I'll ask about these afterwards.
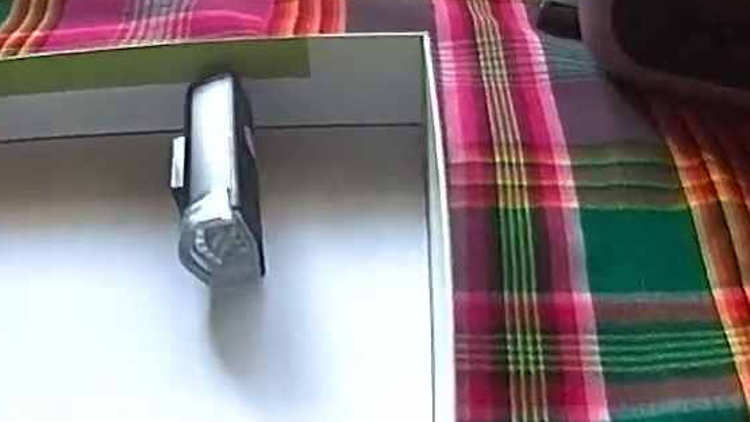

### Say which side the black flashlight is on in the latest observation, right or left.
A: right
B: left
B

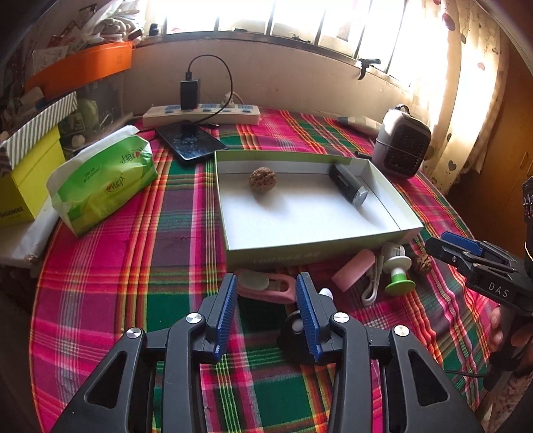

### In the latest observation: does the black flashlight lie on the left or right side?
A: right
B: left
A

